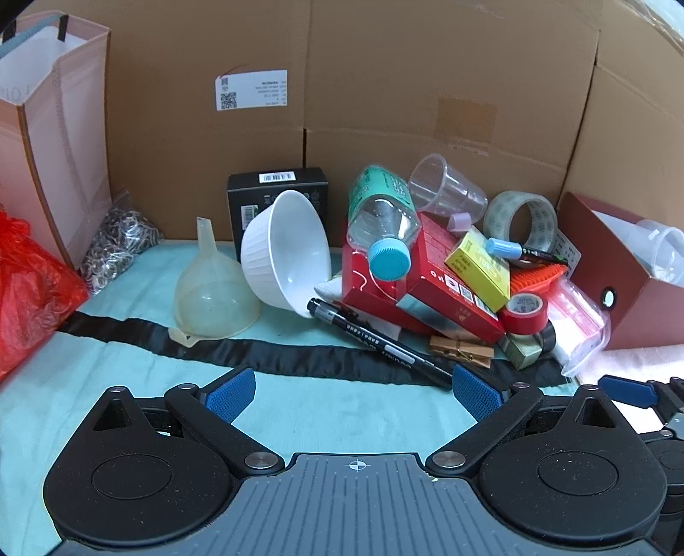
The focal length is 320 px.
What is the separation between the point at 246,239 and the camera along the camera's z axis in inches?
10.17

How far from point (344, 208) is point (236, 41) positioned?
235 mm

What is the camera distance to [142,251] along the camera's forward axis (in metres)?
0.357

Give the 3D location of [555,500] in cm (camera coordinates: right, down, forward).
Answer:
(3.8, 3.9, 4.2)

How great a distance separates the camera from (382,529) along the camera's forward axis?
4.3cm

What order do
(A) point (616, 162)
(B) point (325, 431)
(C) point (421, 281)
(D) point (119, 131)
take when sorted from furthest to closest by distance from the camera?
(A) point (616, 162) → (D) point (119, 131) → (C) point (421, 281) → (B) point (325, 431)

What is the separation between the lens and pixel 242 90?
275 mm

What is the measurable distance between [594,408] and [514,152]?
0.341m

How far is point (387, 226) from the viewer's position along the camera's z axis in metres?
0.248

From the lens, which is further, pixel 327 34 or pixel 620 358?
pixel 620 358

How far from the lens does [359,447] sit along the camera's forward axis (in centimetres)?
20.2

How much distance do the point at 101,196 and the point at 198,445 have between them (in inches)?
15.52

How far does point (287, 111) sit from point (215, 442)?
0.325 meters

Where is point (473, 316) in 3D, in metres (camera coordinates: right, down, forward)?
(0.098, 0.020, 0.250)

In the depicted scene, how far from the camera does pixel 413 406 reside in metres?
0.231

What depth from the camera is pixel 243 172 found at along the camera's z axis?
337 millimetres

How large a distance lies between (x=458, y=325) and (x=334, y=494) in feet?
0.743

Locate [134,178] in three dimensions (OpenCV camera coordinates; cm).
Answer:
(-28.8, -14.8, 32.8)

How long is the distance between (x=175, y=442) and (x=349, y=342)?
21.9 cm

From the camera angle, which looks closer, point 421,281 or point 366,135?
point 421,281

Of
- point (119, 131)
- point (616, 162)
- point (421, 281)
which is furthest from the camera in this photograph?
point (616, 162)

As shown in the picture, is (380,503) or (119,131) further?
(119,131)

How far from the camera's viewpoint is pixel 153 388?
0.212m
